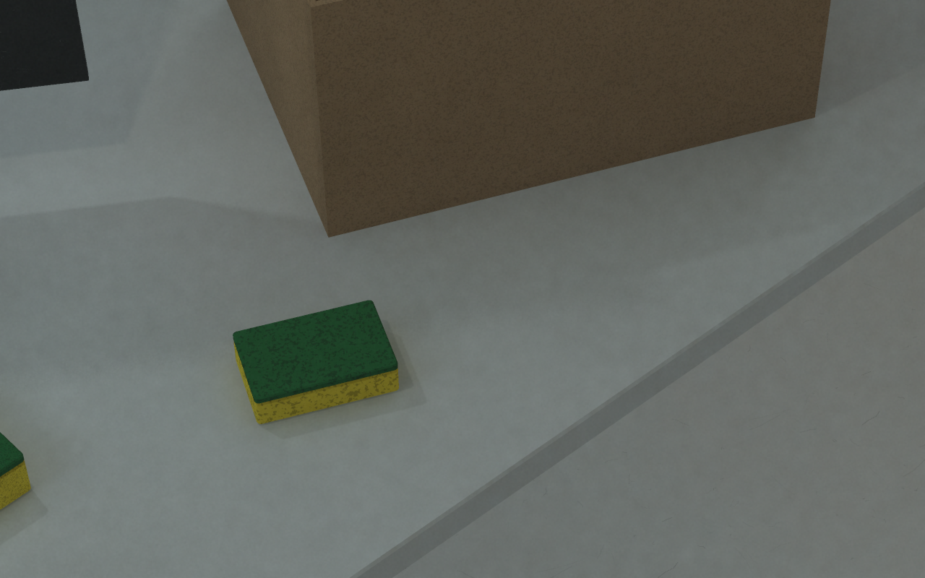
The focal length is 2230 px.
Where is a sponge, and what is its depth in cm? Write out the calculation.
Pixel: (316, 361)
Opposite edges: (243, 379), (389, 343)
Span in pixels = sqrt((389 - 243)^2 + (379 - 343)^2) = 150 px
Actual span: about 10.5 cm
Depth = focal length * actual span / span in pixels = 2230 * 10.5 / 150 = 156.1 cm
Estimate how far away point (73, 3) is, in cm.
157.2
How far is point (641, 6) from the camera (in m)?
1.610
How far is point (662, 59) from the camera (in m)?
1.655
